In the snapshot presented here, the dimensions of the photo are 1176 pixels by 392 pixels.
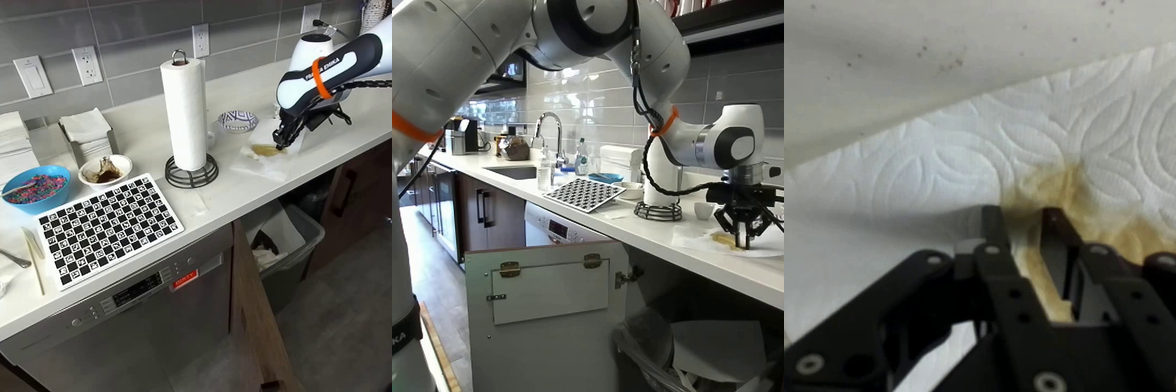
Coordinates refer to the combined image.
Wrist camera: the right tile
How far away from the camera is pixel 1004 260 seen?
12.3 centimetres

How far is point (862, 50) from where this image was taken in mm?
140

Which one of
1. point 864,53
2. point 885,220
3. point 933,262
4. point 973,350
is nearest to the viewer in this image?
point 973,350

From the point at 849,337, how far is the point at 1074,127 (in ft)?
0.356

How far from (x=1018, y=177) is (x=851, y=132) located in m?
0.069

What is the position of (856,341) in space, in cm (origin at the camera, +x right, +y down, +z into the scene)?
(-2.7, 3.2, 8.6)

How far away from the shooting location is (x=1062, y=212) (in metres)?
0.164

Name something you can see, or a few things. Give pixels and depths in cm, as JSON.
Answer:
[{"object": "paper towel", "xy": [1113, 125], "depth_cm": 15.2}]

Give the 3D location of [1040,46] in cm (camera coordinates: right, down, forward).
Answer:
(2.1, -5.1, 13.9)

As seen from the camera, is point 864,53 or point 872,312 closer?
point 872,312

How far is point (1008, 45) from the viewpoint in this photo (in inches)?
5.48

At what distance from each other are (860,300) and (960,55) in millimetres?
90

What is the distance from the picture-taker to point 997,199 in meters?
0.169

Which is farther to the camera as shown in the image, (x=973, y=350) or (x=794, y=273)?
(x=794, y=273)

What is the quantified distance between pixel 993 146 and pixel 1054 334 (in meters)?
0.088

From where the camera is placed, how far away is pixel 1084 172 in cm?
16.2

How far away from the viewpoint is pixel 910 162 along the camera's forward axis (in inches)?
6.25

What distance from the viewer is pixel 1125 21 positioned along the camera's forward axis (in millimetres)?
135
